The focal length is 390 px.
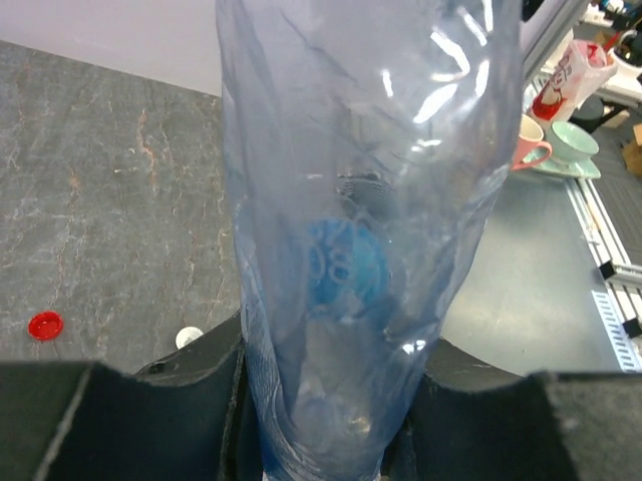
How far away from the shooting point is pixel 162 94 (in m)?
0.688

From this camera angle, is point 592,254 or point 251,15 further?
point 592,254

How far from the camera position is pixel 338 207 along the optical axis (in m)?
0.064

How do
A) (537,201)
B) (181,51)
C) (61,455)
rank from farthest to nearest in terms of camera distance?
(537,201) → (181,51) → (61,455)

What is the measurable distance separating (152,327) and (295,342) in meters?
0.441

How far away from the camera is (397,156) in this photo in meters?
0.063

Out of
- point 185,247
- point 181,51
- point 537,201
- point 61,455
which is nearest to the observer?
point 61,455

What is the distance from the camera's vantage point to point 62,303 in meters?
0.444

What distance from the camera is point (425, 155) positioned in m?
0.063

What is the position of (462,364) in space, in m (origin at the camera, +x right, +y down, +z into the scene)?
(0.026, 0.024, 0.076)

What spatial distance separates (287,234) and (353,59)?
0.095 ft

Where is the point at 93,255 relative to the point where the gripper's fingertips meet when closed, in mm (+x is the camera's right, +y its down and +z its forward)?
(-289, -2, 337)

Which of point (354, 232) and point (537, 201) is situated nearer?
point (354, 232)

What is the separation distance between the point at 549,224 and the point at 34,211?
839mm

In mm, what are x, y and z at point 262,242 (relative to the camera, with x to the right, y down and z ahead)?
(-11, 0, 66)

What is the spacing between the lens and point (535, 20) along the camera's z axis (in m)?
0.636

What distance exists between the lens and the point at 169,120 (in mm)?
654

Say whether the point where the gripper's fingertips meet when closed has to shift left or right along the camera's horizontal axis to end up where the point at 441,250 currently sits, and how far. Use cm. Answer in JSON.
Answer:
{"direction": "right", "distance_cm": 2.1}

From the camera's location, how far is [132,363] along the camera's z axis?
428 millimetres

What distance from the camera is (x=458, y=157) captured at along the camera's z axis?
0.063 metres

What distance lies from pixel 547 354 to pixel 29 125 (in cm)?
83.4

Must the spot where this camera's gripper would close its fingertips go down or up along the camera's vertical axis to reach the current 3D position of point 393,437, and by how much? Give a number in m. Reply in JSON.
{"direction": "down", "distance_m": 0.023}

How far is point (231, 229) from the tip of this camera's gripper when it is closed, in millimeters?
435

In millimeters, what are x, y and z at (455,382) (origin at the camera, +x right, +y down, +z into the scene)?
(21, 23, 63)

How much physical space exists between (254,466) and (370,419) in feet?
0.118

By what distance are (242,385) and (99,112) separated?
0.688 metres

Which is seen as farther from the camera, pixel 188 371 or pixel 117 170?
pixel 117 170
